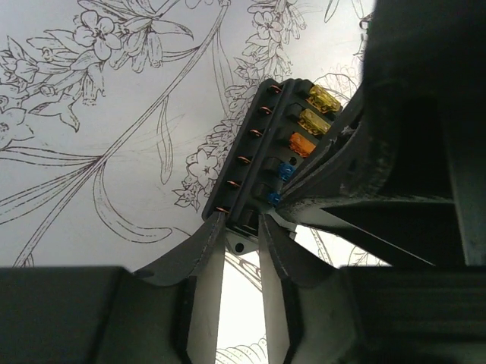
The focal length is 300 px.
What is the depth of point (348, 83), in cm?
21.9
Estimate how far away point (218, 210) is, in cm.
15.8
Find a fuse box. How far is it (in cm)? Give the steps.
Location: (291, 113)
Edge pixels: (233, 232), (308, 81)
Span in pixels = sqrt((308 - 233)^2 + (232 - 81)^2) = 169 px
Physical span: about 9.2 cm
Depth = focal length * physical span / span in pixels = 300 * 9.2 / 169 = 16.3 cm
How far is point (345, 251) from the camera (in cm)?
21.3
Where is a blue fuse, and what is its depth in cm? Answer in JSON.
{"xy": [272, 201], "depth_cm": 14.9}
